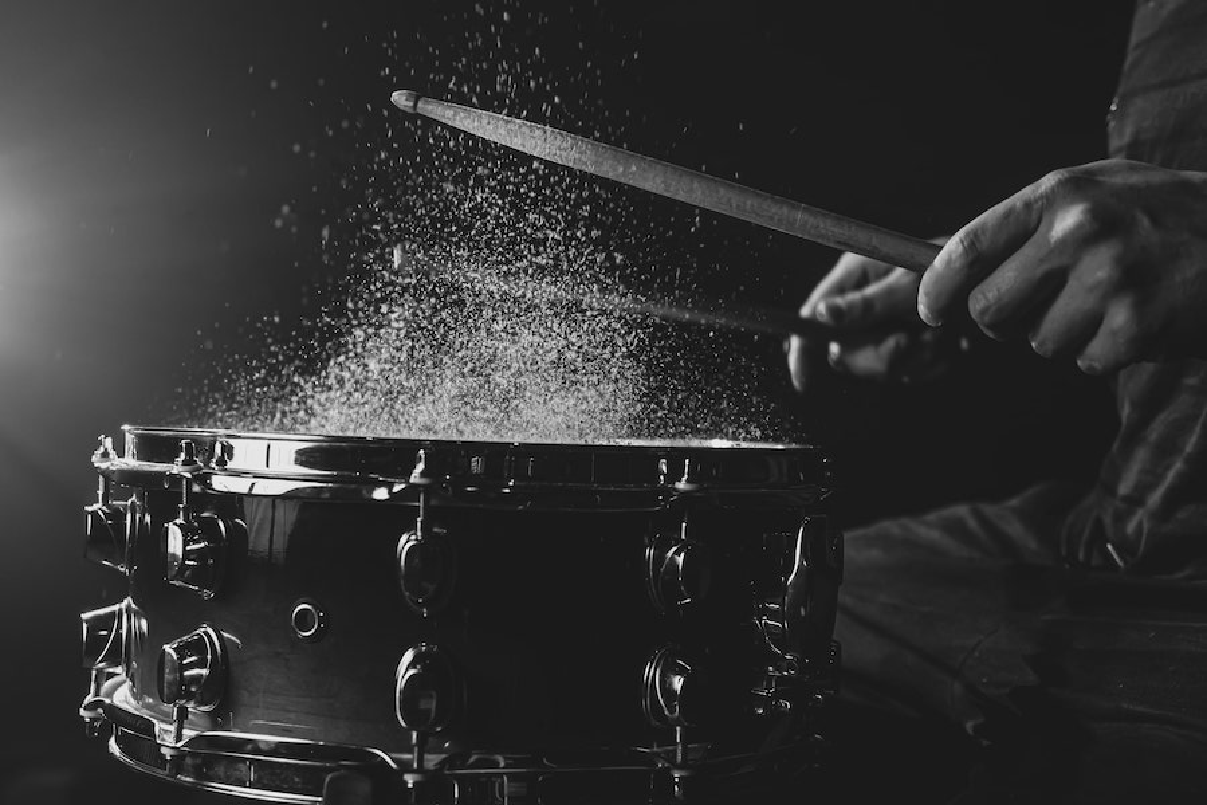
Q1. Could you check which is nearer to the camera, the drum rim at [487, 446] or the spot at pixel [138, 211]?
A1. Of the drum rim at [487, 446] and the spot at pixel [138, 211], the lower depth value goes to the drum rim at [487, 446].

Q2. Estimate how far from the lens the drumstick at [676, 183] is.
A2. In this image, the depth of the drumstick at [676, 183] is roughly 34.0 inches.

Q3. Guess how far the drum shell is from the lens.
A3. The estimated depth of the drum shell from the camera is 30.4 inches.

